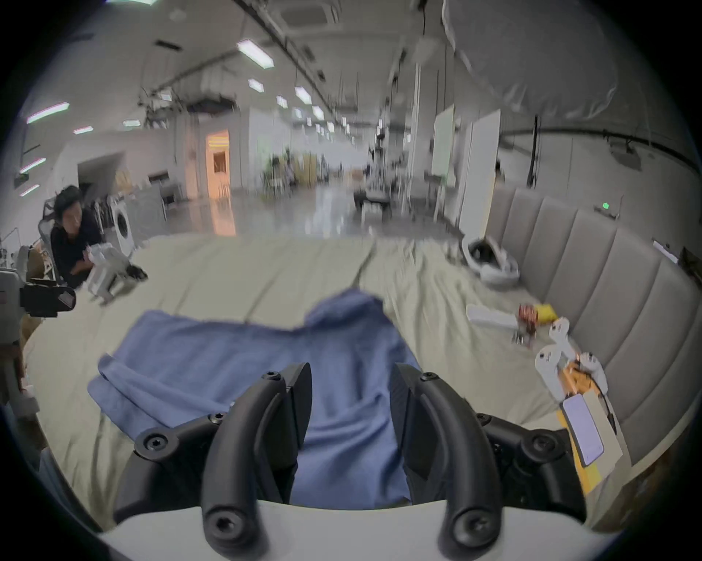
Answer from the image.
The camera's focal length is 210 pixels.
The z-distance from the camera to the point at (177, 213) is 162.0 inches.
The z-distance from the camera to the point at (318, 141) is 229.5 inches.
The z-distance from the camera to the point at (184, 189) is 196.7 inches.
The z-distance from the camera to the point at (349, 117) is 215.1 inches.
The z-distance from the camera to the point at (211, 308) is 16.9 inches.
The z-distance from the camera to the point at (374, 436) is 9.1 inches.
